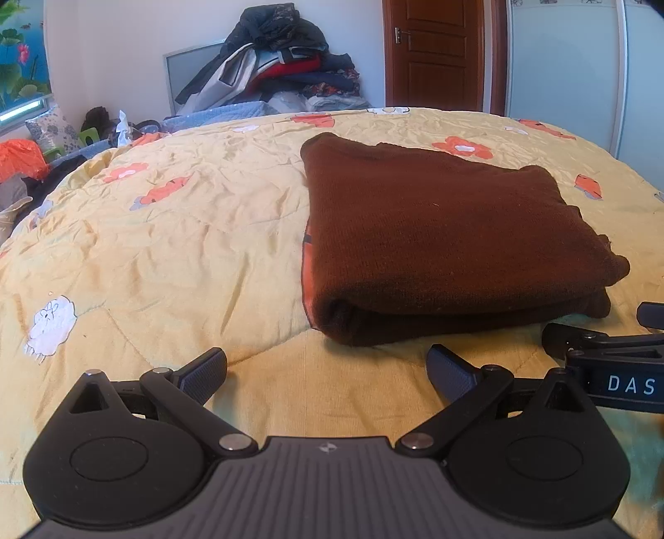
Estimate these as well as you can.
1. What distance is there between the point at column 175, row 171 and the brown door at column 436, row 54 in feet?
8 feet
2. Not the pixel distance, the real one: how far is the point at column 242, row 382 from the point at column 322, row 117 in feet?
2 feet
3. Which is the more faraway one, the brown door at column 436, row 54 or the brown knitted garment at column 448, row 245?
the brown door
